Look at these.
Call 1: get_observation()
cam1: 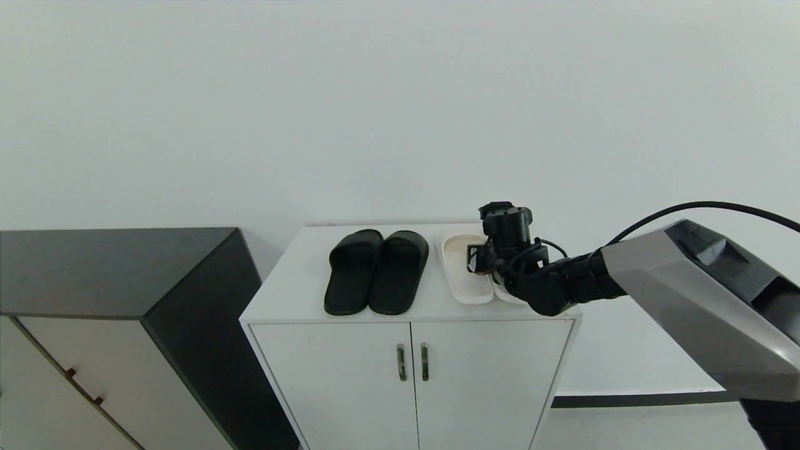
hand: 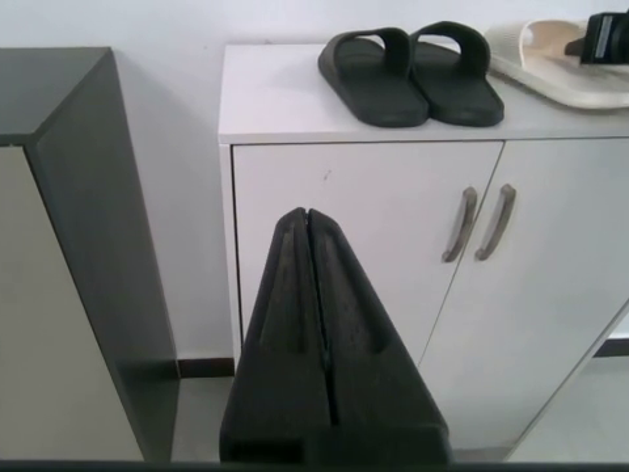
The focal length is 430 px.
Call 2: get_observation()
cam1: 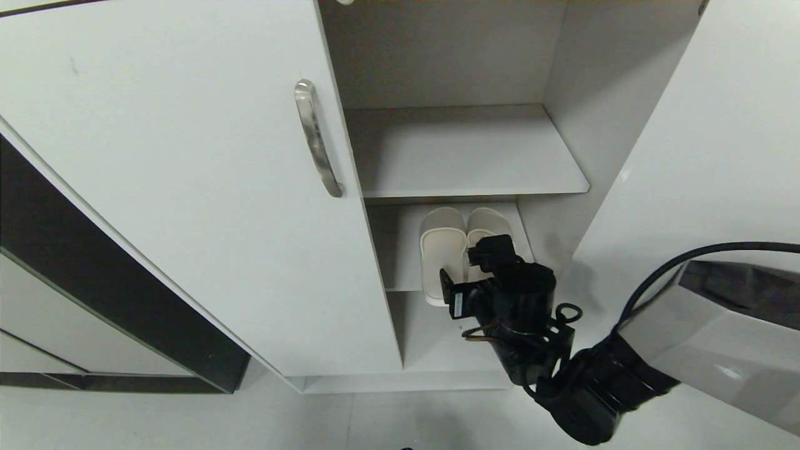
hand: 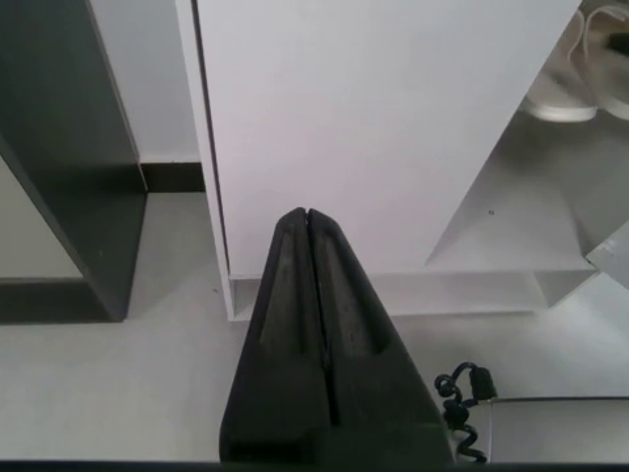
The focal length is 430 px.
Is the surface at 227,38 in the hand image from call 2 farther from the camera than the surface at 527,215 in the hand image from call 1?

No.

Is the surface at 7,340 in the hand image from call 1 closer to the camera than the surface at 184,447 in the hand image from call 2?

Yes.

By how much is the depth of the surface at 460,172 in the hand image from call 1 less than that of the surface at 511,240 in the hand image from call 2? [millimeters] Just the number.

208

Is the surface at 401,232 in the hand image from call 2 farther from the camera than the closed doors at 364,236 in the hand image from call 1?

Yes.

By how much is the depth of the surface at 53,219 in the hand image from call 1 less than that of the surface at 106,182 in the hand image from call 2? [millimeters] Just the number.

193

